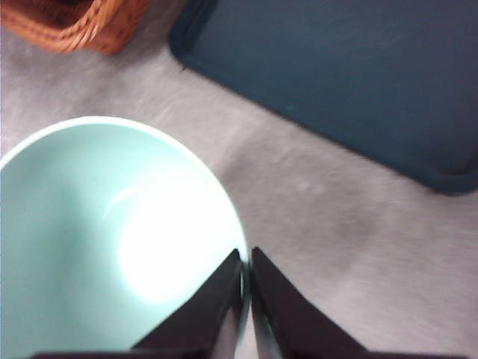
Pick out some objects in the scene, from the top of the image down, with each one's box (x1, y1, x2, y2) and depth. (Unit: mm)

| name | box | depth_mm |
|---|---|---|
| brown woven basket | [1, 0, 149, 54] | 248 |
| dark blue tray | [170, 0, 478, 194] | 246 |

